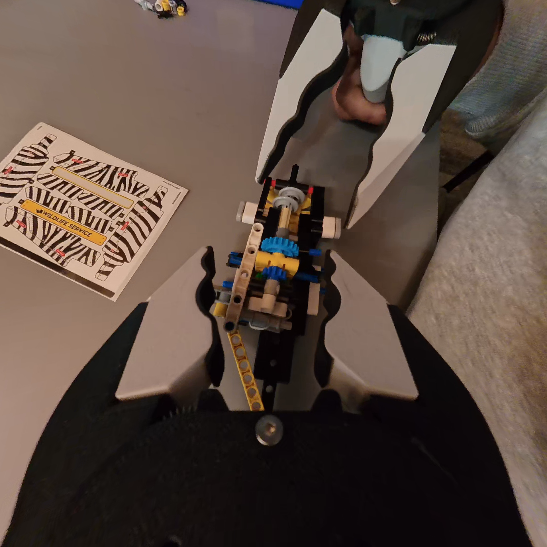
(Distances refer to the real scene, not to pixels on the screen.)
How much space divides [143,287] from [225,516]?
163 mm

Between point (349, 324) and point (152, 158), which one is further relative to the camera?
point (152, 158)

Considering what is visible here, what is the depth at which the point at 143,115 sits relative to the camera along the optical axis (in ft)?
0.698

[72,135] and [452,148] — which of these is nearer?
[72,135]

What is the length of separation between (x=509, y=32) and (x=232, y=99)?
0.217 metres

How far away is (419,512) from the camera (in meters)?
0.040

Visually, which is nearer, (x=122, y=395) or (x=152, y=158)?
(x=122, y=395)

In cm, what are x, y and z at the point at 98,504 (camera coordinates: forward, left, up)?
(4.0, 3.1, -4.1)

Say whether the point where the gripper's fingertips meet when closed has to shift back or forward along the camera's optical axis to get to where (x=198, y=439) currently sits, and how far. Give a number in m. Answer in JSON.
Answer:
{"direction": "back", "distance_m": 0.104}

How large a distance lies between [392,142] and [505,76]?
0.487ft

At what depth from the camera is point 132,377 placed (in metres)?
0.064

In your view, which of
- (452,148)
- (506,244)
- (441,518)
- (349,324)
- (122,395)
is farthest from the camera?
(452,148)

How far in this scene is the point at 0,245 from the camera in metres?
0.171

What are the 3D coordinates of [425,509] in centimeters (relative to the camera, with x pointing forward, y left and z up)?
(4.0, -2.6, -4.1)

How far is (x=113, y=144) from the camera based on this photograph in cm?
20.2

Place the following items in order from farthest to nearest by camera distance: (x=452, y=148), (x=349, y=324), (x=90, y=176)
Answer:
(x=452, y=148), (x=90, y=176), (x=349, y=324)

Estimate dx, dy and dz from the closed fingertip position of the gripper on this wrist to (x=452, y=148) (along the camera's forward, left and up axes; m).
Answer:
(1.014, -0.912, 0.624)

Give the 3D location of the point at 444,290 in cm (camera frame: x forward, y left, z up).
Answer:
(15.6, -11.7, -1.2)

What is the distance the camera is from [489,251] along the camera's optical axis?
158 millimetres

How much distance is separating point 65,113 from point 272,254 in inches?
9.50

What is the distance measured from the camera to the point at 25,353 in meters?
0.154

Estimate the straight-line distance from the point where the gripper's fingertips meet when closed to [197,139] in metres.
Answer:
0.141

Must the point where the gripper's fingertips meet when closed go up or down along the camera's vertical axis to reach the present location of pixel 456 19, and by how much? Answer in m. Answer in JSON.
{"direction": "up", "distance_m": 0.114}

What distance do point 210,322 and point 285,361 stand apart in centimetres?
7.8

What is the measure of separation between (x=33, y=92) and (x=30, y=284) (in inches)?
7.23

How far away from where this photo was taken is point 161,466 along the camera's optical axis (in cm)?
4.5

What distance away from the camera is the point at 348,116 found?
213mm
